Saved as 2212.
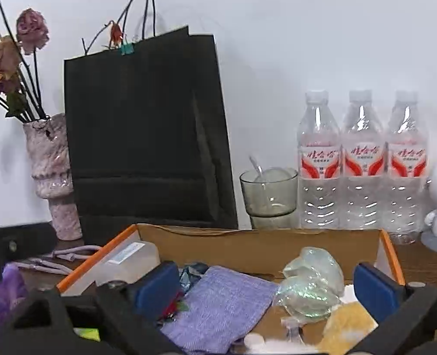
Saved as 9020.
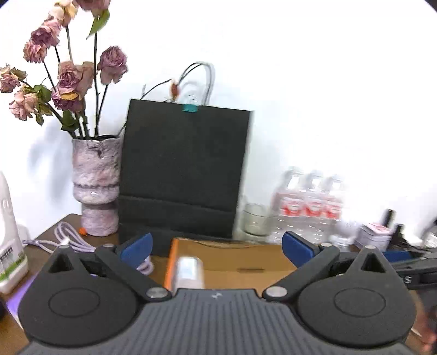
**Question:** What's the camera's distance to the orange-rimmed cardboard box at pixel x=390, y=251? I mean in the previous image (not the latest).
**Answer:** 27.9 centimeters

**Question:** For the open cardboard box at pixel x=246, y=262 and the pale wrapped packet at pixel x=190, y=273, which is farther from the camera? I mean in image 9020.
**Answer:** The open cardboard box

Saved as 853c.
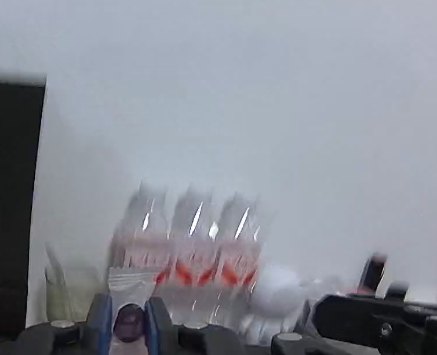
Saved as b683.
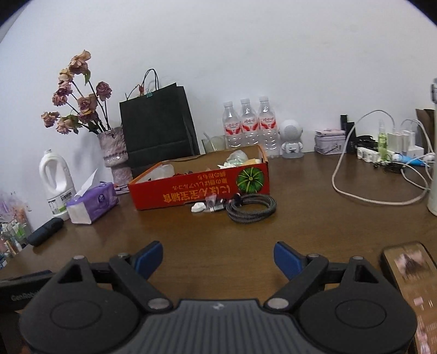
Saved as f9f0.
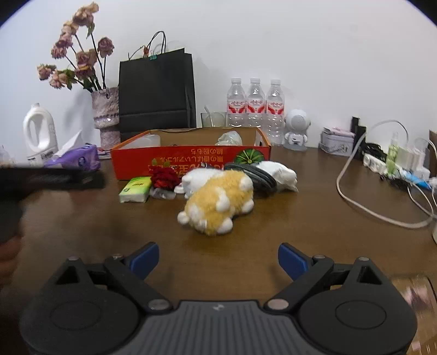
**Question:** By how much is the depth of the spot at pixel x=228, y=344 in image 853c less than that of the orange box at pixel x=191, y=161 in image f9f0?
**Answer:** 27.7 centimeters

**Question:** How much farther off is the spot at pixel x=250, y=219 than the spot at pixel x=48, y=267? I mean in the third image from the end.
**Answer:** 8.4 centimeters

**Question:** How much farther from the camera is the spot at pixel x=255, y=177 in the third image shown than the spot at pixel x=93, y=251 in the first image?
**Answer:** 8.5 centimeters

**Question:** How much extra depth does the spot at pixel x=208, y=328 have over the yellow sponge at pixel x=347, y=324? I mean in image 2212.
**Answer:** 8.1 centimeters

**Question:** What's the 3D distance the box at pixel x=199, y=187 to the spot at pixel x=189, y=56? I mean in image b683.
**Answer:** 54.9 centimeters

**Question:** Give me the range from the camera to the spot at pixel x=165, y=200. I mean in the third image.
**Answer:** 54.2 centimeters

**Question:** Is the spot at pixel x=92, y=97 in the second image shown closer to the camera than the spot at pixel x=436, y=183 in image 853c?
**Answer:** Yep

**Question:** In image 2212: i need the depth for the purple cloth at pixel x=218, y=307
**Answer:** 33.2 centimeters

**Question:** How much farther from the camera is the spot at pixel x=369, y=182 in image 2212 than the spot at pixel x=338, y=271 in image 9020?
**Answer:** 32.2 centimeters

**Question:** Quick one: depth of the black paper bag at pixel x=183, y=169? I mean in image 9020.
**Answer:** 38.8 centimeters

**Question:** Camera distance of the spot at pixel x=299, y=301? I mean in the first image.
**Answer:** 28.5 centimeters

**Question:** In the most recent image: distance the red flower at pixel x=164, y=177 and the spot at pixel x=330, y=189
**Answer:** 30.7 centimeters

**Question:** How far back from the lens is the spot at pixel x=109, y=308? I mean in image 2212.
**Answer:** 7.8 centimeters

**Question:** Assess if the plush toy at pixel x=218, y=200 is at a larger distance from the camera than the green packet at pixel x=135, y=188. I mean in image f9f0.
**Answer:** Nope

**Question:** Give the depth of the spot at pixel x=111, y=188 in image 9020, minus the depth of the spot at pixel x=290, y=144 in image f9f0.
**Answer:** -20.1 centimeters

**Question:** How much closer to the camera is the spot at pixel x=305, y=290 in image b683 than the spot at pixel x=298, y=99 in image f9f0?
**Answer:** 52.7 centimeters

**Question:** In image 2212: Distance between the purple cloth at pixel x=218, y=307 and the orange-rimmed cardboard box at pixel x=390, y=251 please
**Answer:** 19.0 centimeters

